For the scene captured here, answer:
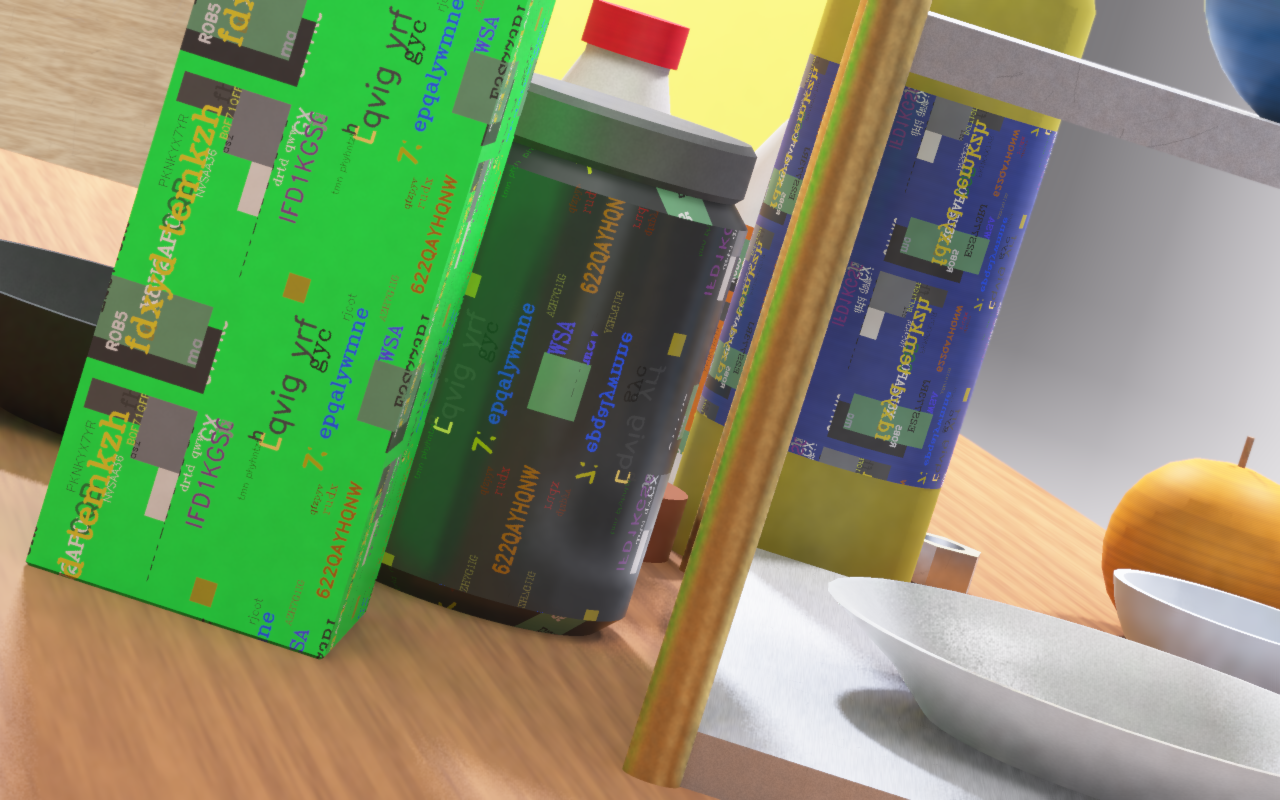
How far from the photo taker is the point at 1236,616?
1.329m

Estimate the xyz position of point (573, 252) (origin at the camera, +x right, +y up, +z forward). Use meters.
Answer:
(-0.016, 0.035, 1.027)

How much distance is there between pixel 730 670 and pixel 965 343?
262 mm

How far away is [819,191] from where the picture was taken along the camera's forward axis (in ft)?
2.944

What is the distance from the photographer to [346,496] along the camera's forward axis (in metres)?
0.925

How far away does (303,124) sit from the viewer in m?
0.918

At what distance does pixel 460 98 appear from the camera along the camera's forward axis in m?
0.916

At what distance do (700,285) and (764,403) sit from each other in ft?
0.480

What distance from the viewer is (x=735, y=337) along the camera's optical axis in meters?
1.250

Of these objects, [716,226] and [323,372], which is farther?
[716,226]

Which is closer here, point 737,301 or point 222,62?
point 222,62

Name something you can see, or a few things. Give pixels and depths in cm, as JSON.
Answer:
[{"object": "nut", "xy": [945, 564], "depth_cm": 134.7}]

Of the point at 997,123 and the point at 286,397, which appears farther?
the point at 997,123

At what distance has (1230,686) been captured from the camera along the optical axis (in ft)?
3.592

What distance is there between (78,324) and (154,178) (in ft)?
0.531

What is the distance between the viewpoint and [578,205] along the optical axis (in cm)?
102.5

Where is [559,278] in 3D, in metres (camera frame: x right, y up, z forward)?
(-0.019, 0.029, 1.027)

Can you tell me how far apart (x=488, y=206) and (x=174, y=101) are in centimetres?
9.0
